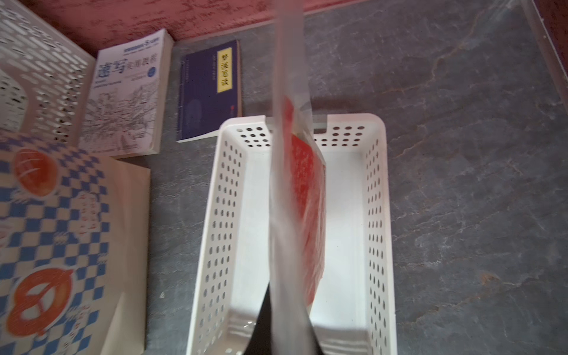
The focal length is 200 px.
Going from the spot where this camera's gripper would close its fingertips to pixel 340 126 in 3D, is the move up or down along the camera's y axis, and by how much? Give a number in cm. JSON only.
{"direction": "up", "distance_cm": 10.6}

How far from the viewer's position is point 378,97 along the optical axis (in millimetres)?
322

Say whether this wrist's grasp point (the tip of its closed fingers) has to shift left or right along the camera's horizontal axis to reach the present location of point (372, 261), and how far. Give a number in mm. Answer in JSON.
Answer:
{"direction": "right", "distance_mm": 110}

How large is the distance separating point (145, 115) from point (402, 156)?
1.547 feet

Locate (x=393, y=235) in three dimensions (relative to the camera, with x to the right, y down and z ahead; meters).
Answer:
(0.155, 0.079, 0.273)

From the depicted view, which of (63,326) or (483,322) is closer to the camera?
(63,326)

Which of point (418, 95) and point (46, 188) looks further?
point (418, 95)

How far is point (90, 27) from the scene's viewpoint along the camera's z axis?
17.51 inches

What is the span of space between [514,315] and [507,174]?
15.8 centimetres

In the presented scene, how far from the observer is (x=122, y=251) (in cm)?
27.1

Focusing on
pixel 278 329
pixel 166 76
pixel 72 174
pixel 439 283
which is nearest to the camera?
pixel 278 329

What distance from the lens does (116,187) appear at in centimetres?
28.8

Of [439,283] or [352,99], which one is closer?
[439,283]

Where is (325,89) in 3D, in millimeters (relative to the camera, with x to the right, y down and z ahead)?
(79, -137, 345)

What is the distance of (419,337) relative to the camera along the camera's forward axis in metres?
0.243

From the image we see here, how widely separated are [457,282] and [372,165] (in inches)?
6.75

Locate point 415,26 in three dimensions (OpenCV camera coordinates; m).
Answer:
(0.230, -0.234, 0.338)

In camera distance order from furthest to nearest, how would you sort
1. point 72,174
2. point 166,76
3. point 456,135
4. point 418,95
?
point 166,76
point 418,95
point 456,135
point 72,174

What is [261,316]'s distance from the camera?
0.069 meters

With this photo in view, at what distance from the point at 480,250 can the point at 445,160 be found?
0.372 feet

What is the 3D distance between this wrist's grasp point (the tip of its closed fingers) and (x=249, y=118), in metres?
0.214

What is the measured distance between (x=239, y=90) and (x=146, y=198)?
0.248m

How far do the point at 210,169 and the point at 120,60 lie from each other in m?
0.352

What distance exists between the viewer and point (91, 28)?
44.7cm

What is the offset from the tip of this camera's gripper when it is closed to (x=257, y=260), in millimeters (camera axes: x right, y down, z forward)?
(-35, 71, 206)

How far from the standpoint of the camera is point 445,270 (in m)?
0.253

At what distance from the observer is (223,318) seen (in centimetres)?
27.6
